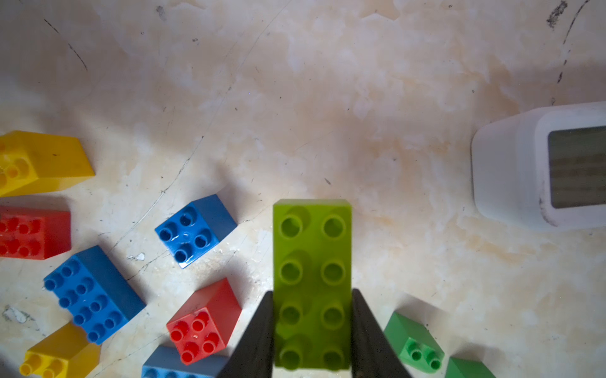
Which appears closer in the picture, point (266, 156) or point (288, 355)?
point (288, 355)

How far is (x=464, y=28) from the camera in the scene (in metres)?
0.17

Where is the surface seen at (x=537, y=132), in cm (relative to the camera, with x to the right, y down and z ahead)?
(14.5, -3.1, 13.2)

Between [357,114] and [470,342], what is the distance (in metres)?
0.21

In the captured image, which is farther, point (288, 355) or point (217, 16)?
point (217, 16)

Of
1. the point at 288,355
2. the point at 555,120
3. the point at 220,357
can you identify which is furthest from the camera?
the point at 220,357

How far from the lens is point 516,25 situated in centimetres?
17.1

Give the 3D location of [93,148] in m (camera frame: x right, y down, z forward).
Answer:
(-0.173, -0.028, 0.173)

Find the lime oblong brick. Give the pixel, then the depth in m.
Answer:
(311,249), 0.079 m

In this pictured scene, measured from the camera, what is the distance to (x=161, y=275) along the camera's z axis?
182 millimetres

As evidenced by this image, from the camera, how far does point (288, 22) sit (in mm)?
168

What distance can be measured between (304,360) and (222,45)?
200 millimetres

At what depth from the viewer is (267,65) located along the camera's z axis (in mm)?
170

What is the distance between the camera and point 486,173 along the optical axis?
6.43 inches

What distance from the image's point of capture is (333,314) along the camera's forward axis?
8.1cm

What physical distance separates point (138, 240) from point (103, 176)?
0.06m

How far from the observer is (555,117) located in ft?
0.43

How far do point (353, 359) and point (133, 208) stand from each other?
193 mm
